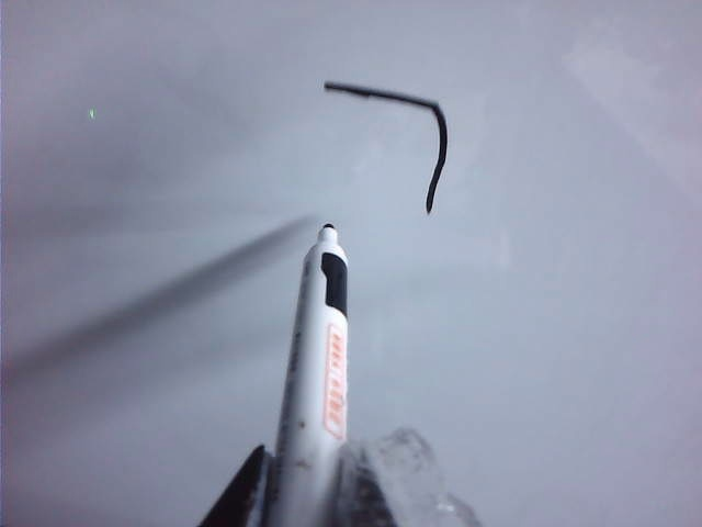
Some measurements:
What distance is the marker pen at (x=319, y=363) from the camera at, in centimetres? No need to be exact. It's 12 centimetres away.
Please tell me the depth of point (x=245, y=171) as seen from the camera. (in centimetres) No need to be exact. Looks like 21 centimetres.
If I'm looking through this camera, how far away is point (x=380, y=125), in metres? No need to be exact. 0.19 metres or so.
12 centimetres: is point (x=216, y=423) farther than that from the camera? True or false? True
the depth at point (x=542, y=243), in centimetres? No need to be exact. I'd say 20 centimetres.
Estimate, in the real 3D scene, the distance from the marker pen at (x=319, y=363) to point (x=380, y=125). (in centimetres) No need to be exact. Around 10 centimetres, point to point.
